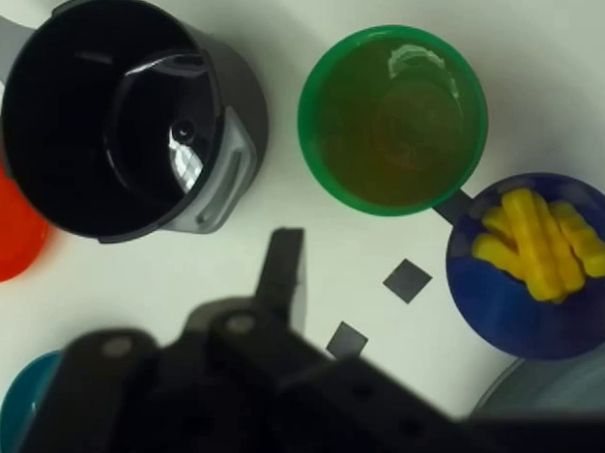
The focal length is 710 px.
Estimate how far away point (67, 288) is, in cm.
43.6
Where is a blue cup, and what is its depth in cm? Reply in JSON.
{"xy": [534, 330], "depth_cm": 31.1}
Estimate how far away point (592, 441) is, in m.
0.091
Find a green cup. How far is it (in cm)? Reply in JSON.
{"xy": [393, 100], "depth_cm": 36.7}
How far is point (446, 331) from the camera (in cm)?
37.9
